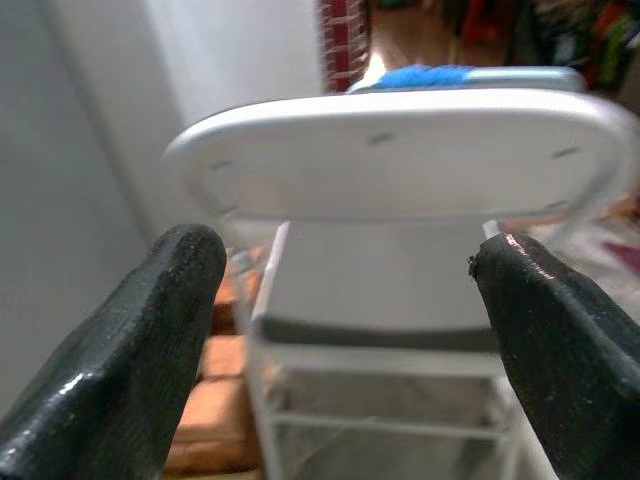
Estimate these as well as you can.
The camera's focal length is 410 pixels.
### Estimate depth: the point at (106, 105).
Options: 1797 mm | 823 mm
823 mm

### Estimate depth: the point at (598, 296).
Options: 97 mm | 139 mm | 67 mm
67 mm

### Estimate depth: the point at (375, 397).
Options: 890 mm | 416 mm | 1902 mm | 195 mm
890 mm

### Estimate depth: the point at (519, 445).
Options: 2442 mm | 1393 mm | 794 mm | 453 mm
794 mm

